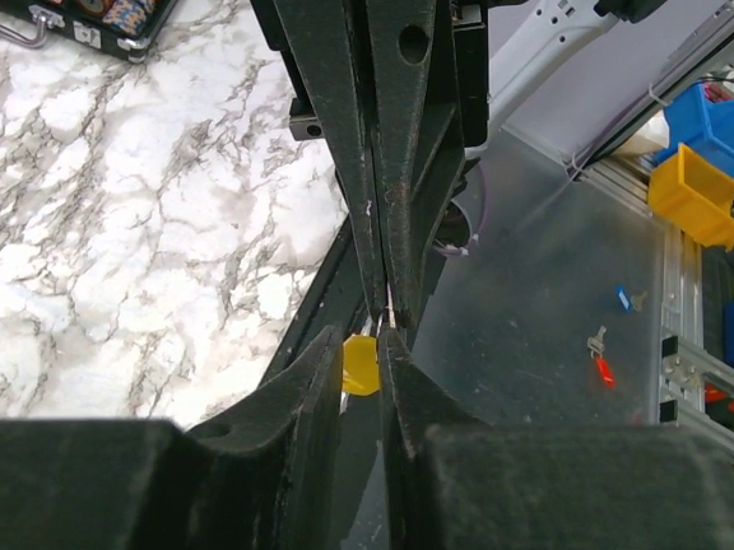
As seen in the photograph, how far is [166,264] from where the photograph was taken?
0.53 metres

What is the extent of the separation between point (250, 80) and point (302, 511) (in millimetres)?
695

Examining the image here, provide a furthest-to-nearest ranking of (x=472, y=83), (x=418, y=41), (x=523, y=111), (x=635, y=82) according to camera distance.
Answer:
(x=523, y=111) > (x=635, y=82) > (x=472, y=83) > (x=418, y=41)

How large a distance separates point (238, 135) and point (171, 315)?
0.26m

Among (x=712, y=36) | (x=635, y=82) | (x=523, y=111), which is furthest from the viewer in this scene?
(x=523, y=111)

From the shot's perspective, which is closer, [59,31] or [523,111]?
[59,31]

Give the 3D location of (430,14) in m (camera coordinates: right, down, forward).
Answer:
(0.017, -0.069, 0.131)

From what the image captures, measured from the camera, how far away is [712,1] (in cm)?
62.8

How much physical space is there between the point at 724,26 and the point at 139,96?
0.75 metres

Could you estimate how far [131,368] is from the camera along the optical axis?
18.80 inches

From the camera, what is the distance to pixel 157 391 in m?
0.48

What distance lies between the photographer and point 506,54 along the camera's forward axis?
0.49 metres

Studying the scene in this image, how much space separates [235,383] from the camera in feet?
1.66

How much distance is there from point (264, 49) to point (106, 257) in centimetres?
39.1

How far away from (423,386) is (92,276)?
0.49 meters

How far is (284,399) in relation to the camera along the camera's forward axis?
3.59 inches

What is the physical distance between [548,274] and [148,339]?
547mm

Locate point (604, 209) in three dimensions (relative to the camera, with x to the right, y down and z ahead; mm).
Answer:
(415, -114, 855)

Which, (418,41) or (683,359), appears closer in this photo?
(418,41)

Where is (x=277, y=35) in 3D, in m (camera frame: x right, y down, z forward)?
(-0.029, -0.078, 0.162)

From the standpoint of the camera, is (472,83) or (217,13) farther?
(217,13)

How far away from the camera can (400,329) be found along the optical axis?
157 millimetres

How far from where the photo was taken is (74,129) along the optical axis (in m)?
0.56
